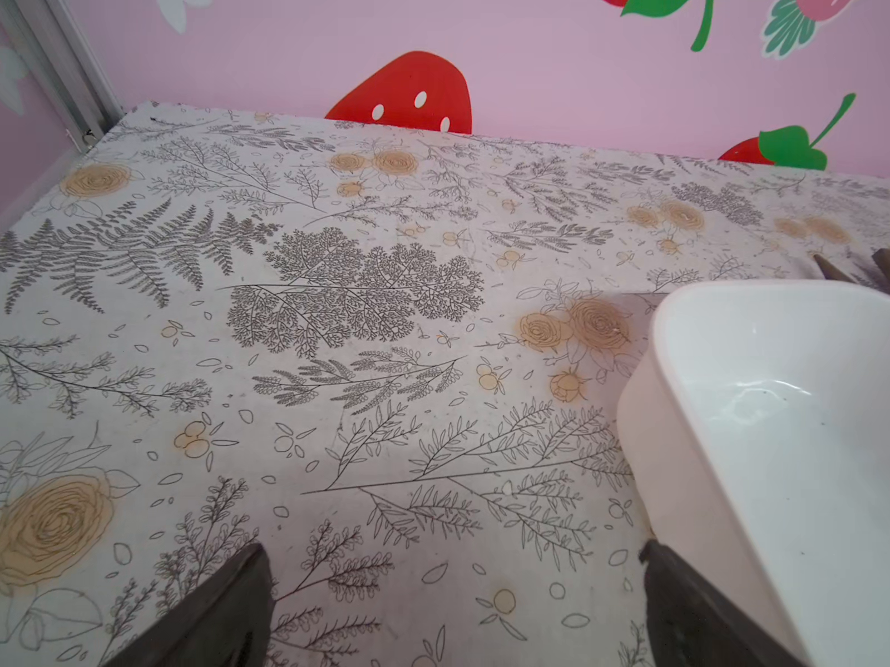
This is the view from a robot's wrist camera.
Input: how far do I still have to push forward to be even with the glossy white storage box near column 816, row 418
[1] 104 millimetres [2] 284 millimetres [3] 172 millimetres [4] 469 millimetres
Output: 1
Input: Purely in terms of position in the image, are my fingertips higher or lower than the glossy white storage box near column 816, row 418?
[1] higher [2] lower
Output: 2
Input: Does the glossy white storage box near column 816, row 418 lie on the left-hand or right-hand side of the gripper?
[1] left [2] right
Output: 2
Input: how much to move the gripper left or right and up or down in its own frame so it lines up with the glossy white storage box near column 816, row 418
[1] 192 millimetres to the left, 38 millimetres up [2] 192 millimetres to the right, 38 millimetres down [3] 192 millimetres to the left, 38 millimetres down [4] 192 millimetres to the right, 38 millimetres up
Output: 2
